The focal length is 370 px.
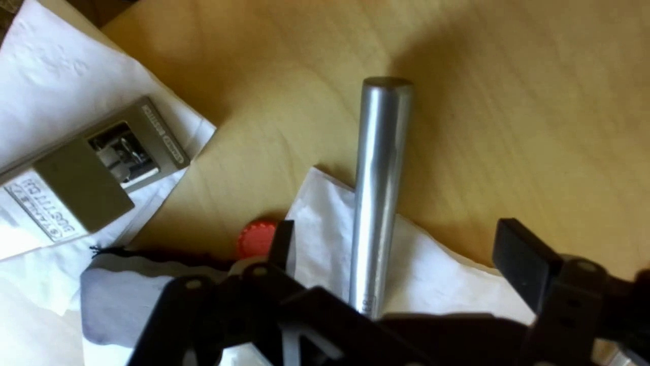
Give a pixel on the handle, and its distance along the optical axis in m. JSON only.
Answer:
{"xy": [383, 152], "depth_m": 0.158}

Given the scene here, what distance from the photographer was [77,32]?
0.508ft

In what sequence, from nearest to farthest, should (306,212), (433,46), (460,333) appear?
(460,333) → (433,46) → (306,212)

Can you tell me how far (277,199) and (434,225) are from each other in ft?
0.28

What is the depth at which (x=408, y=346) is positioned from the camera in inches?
2.96

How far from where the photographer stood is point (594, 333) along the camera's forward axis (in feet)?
0.27

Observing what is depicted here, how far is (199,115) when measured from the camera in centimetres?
17.5

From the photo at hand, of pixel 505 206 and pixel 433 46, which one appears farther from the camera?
pixel 505 206

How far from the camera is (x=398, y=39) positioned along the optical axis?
0.16 metres

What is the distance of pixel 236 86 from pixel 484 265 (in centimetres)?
16.4

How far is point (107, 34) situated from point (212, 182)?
0.08 m

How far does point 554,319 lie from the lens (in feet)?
0.28

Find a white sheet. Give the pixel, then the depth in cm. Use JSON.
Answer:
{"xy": [325, 229], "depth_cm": 19.1}

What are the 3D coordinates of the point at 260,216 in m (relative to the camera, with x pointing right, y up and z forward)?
(-0.036, -0.017, 0.201)

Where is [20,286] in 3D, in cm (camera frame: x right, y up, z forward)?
(-17.9, -5.9, 21.7)

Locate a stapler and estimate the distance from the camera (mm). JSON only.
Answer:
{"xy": [94, 175], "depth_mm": 141}

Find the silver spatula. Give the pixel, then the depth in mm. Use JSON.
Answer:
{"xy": [376, 213], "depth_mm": 172}

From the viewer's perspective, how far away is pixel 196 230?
20.6 centimetres

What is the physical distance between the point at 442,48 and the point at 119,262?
0.19m

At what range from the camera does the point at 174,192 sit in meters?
0.20

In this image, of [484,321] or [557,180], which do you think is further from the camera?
[557,180]
